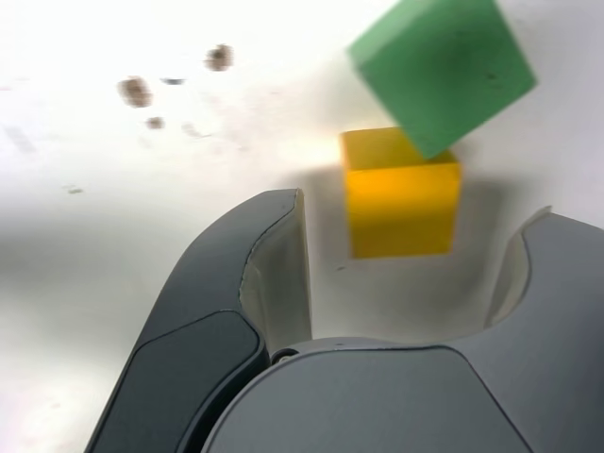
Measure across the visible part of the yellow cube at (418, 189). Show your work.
Actual span ~ 4.0 cm
Edges: (346, 195), (458, 187)
Span in the image = sqrt((458 - 346)**2 + (195 - 187)**2) = 112 px
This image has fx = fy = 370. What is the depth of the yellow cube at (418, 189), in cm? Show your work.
Distance = focal length * actual span / span in the image = 370 * 4.0 / 112 = 13.2 cm
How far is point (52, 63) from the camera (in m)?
0.149
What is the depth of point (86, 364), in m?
0.264
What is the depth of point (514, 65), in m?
0.107
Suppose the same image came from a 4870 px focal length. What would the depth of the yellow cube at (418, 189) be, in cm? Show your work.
Distance = focal length * actual span / span in the image = 4870 * 4.0 / 112 = 173.9 cm
